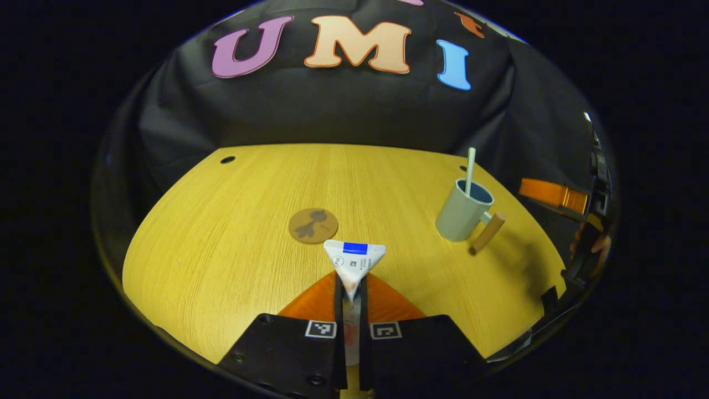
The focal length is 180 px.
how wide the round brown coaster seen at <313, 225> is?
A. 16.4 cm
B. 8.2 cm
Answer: B
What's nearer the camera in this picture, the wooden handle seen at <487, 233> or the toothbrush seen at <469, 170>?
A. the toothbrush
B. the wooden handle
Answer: B
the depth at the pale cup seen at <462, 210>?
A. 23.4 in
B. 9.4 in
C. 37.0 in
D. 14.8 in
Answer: B
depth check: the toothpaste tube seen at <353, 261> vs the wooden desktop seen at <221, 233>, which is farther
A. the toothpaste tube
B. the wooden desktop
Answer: B
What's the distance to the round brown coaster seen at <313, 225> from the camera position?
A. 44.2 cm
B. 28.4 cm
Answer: B
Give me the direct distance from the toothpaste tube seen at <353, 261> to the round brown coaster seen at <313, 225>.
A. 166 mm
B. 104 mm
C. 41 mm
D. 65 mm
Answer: A
